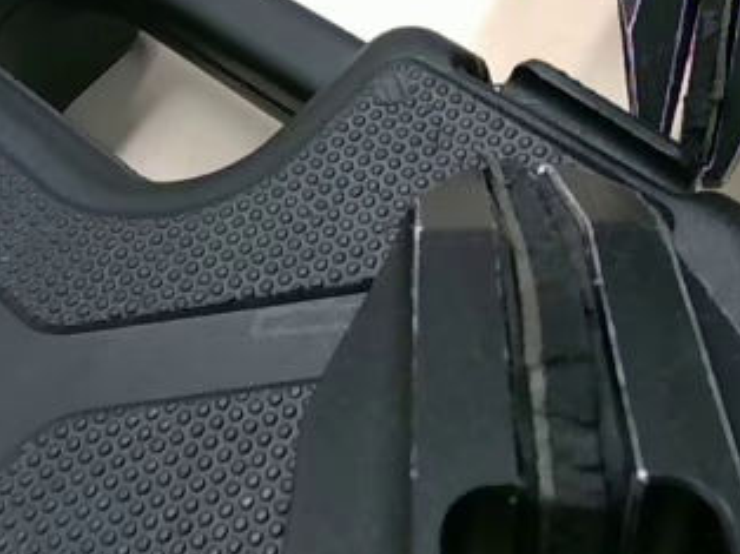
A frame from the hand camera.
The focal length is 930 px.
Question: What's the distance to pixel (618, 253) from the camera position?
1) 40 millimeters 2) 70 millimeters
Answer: 2) 70 millimeters

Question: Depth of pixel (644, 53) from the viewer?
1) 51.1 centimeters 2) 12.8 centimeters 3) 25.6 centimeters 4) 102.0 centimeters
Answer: 2) 12.8 centimeters

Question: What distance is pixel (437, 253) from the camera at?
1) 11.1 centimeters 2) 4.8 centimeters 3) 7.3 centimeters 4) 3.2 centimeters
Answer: 3) 7.3 centimeters

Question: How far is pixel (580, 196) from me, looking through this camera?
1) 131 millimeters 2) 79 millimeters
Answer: 2) 79 millimeters

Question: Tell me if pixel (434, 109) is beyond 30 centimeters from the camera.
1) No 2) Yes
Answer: 1) No

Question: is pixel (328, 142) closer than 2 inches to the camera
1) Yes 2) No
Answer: 2) No

